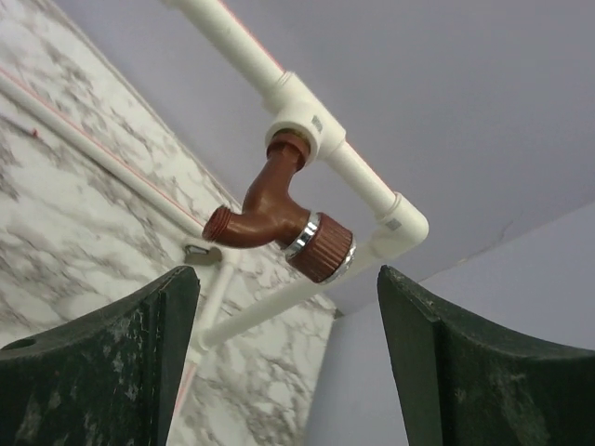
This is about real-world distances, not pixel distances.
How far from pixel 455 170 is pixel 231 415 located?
0.537m

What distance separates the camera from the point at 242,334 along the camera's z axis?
24.39 inches

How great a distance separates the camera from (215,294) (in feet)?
1.955

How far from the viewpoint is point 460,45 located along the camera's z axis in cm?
53.3

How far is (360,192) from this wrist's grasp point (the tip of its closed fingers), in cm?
16.8

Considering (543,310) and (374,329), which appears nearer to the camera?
(543,310)

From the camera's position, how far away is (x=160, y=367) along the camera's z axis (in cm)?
11.0

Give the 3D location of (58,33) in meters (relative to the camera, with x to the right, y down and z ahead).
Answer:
(-0.430, -0.341, 0.639)

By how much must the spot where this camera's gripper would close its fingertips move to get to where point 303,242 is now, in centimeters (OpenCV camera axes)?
(0.8, -1.0, 5.1)

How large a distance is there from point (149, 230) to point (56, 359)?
1.819 feet

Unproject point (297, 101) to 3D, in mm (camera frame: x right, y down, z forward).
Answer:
(-2, -86, 251)

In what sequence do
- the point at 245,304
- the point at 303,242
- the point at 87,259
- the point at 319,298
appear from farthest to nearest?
the point at 319,298
the point at 245,304
the point at 87,259
the point at 303,242

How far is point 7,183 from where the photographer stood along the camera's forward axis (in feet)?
1.503

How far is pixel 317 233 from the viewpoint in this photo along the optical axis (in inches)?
7.96

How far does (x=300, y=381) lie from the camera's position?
66.7cm

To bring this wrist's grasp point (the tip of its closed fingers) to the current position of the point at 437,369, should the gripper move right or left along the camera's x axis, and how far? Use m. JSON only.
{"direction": "right", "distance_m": 0.037}

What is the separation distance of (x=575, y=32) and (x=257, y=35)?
463 millimetres

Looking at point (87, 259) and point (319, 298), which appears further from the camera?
point (319, 298)

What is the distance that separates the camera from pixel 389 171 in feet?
2.184

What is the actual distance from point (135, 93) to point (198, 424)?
1.976 feet

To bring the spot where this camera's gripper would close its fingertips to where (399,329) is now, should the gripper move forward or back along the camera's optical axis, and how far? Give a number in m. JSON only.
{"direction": "back", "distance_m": 0.033}

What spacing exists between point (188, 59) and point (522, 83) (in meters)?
0.555

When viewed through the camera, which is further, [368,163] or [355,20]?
[368,163]

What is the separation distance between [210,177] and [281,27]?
12.58 inches

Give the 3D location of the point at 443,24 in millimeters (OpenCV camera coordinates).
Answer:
(209, -293, 525)

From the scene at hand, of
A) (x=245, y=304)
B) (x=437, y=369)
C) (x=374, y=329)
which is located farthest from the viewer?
(x=374, y=329)

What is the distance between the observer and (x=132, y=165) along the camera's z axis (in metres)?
0.620
